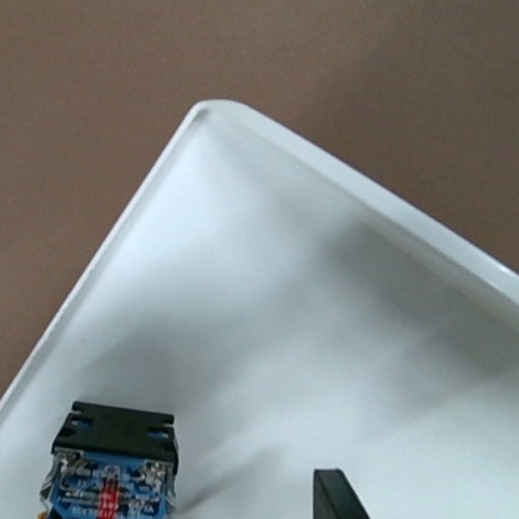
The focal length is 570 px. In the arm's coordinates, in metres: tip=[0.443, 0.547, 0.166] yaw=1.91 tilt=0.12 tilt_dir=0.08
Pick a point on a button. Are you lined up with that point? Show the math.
Button: at (107, 496)
Going straight down, the gripper lands at: (144, 481)
Gap right in the picture ≈ -0.010 m
Gap up in the picture ≈ -0.001 m
Picture right, in the arm's axes = (cos(yaw), sin(yaw)) = (cos(1.91), sin(1.91)) = (-0.333, 0.943)
Picture up, in the arm's axes = (-sin(yaw), cos(yaw)) = (-0.943, -0.333)
Move = gap right * picture right + gap up * picture up = -0.010 * (-0.333, 0.943) + (-0.001) * (-0.943, -0.333) = (0.004, -0.009) m
New position = tip + move = (0.443, 0.547) + (0.004, -0.009) = (0.447, 0.538) m
Length of the move = sqrt(0.004^2 + (-0.009)^2) = 0.010 m
Lined up (within 0.02 m)? 0.010 < 0.02, so yes
